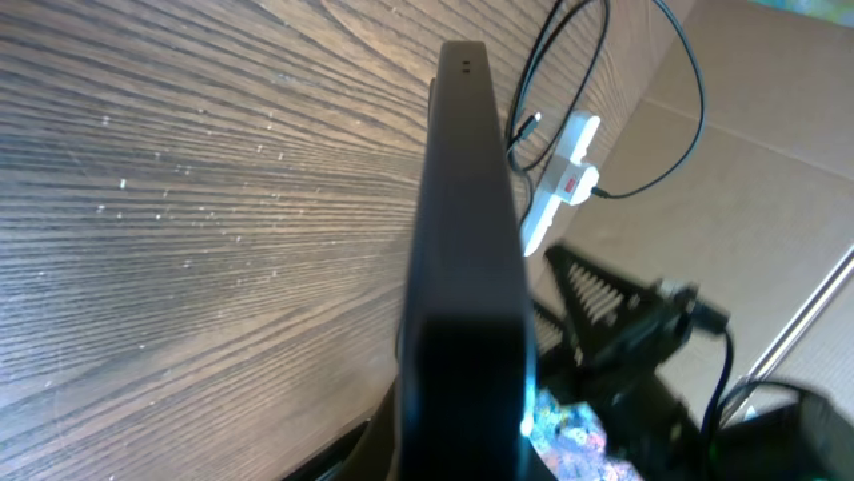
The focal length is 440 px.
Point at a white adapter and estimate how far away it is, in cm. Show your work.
Position in the image: (570, 178)
Opposite edges: (542, 177), (587, 198)
Size in the image = sqrt((587 - 542)**2 + (198 - 177)**2) = 50 px
Actual size ~ 6.3 cm
Distance = focal length * actual size / size in the image = 440 * 6.3 / 50 = 55.4 cm
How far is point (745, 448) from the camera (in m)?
0.250
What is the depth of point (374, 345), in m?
0.405
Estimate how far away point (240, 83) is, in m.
0.163
